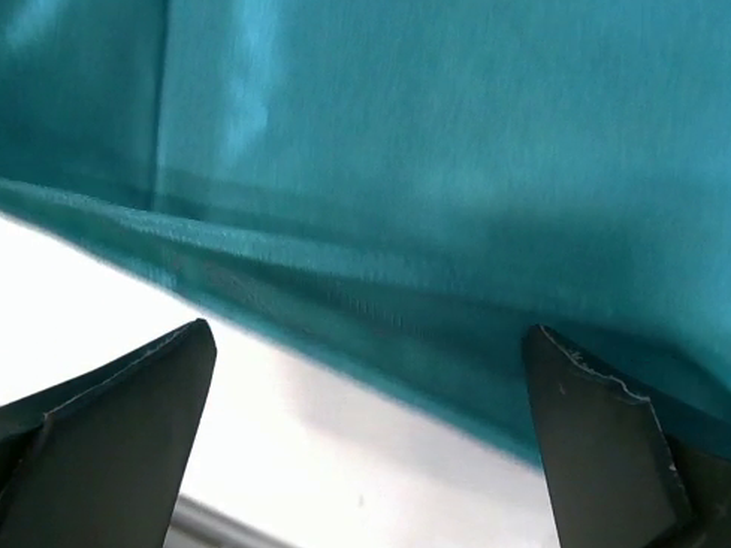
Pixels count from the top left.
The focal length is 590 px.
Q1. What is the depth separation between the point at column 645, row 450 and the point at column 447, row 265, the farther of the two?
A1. 3.1 inches

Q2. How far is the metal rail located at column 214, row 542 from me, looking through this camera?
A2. 10.4 inches

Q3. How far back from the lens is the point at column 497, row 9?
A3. 5.1 inches

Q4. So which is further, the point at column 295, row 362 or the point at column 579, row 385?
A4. the point at column 295, row 362

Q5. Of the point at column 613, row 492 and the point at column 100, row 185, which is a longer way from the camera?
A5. the point at column 100, row 185

